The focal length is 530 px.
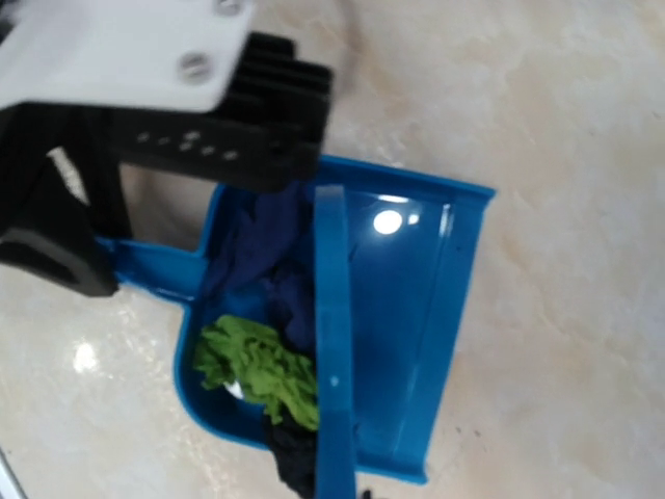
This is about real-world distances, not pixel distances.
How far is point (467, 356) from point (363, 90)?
0.402 ft

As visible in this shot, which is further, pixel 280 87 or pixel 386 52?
pixel 386 52

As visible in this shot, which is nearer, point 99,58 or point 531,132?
point 99,58

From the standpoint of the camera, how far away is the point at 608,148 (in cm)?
22.4

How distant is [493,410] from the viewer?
0.220m

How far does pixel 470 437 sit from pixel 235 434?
0.330 ft

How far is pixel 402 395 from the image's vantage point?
21.8 cm

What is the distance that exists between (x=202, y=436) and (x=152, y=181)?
11.2 centimetres

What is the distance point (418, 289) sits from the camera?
0.723 feet

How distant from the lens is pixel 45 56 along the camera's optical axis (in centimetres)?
9.7

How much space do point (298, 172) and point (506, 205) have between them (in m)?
0.137

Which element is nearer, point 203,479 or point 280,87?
point 280,87

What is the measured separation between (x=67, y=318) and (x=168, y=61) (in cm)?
16.0

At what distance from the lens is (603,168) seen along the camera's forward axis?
0.224 meters

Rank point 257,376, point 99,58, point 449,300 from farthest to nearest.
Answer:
1. point 449,300
2. point 257,376
3. point 99,58

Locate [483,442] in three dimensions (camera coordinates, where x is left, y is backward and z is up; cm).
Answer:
(-6.8, -22.0, -8.4)

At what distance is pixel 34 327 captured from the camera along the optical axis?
221 millimetres

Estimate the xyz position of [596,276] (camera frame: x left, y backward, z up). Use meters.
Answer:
(-0.121, -0.222, -0.012)

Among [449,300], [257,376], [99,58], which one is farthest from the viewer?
[449,300]

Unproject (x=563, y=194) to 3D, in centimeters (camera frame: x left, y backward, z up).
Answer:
(-10.5, -22.3, 2.4)

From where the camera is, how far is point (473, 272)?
8.75 inches

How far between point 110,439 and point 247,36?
0.186m

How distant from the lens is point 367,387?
0.218 metres
